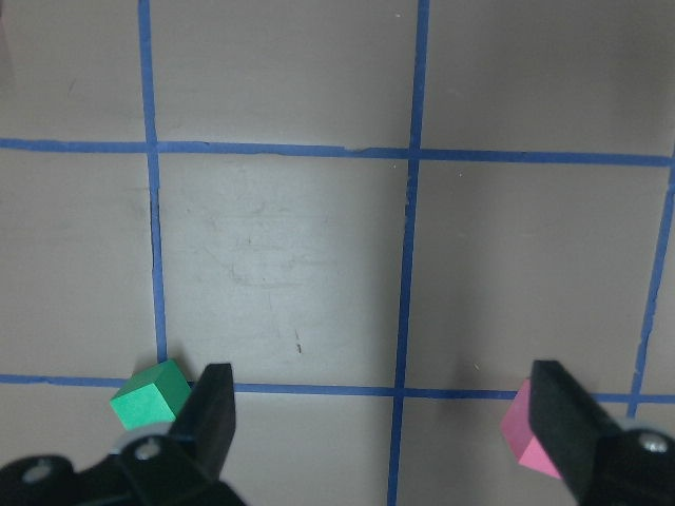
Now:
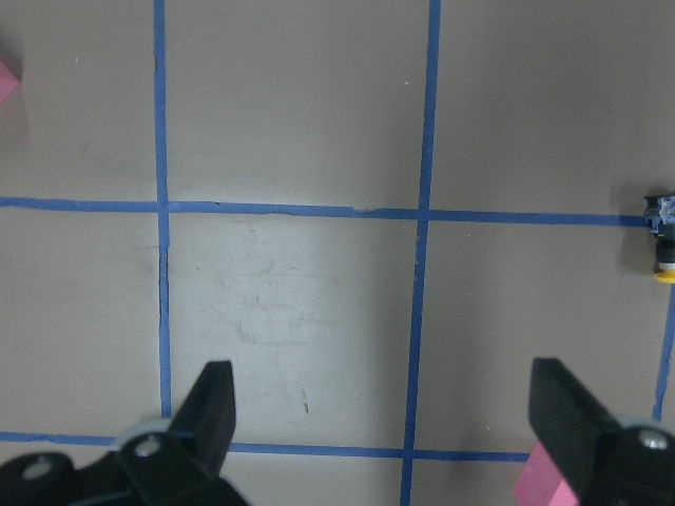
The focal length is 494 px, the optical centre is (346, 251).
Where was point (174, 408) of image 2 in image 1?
[170, 352]
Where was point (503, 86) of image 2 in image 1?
[497, 20]
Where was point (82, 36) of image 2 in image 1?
out of view
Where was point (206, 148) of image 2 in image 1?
[193, 86]
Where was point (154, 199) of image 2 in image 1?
[143, 139]
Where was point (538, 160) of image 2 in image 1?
[531, 97]
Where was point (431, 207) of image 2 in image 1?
[423, 146]
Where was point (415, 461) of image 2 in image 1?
[405, 399]
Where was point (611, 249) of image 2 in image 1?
[602, 188]
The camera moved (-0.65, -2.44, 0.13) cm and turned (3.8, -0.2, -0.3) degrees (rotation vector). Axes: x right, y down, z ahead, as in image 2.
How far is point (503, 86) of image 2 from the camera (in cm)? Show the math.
Match in image 1: (497, 20)
Lens distortion: small
Corrected for the turn = (497, 20) rotated by (-3.8, 0.2, 0.3) degrees = (496, 59)
Parallax in y = 59 - 86 = -27 px
Pixels from centre = 59 - 251 = -192 px
Depth = (focal length * move down - pixels from centre * move ahead) / parallax = (494 * (-2.44) - (-192) * 0.13) / (-27) = (-1205.36 - (-24.96)) / (-27) = -1180.4 / (-27) = 43.7 cm
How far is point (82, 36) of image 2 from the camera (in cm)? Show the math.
Match in image 1: out of view, so can't triangulate
Depth ≈ 43.0 cm
